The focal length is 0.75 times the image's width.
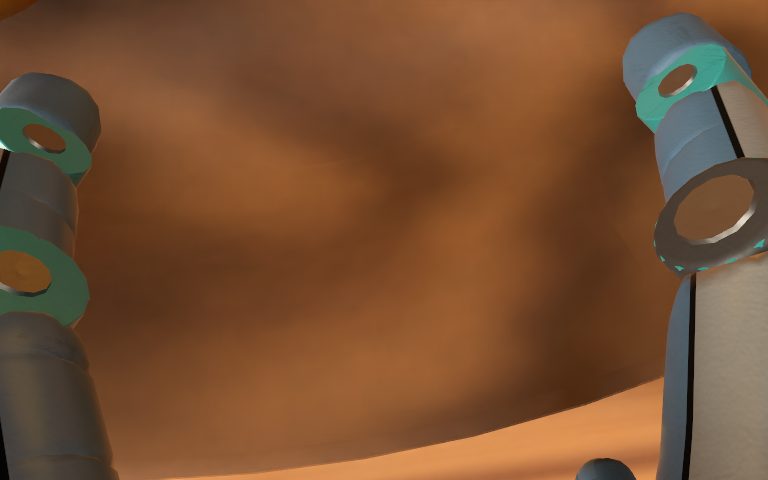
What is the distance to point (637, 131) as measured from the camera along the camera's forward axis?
0.108 metres

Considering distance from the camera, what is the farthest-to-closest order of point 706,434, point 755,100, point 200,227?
point 200,227
point 755,100
point 706,434

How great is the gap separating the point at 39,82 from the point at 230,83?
0.141ft

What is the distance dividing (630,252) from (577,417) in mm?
141

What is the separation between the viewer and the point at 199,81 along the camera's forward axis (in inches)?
5.01

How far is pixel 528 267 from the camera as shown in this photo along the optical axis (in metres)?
0.101

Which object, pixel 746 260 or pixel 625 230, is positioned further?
pixel 625 230

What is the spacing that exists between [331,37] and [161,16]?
0.121 ft

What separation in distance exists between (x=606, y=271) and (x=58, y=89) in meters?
0.092

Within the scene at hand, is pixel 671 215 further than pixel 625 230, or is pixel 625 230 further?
pixel 625 230

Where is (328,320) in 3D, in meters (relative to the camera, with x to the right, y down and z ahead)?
(-0.010, 0.014, 0.103)

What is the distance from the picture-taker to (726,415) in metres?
0.047

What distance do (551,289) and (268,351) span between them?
0.161 ft

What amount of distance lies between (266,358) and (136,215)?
4.3 cm

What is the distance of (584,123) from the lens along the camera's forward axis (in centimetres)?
11.4

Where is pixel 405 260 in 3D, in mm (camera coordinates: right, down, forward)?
(4, 4, 108)

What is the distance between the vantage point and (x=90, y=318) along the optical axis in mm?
103

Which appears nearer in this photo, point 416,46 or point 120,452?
point 120,452

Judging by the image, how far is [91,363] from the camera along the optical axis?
0.098m

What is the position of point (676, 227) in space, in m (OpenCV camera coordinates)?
(0.032, -0.001, 0.064)

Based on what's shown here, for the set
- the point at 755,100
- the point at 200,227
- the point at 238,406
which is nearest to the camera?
the point at 755,100

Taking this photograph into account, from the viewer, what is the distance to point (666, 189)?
2.90 inches

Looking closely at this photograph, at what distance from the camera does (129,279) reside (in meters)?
0.108
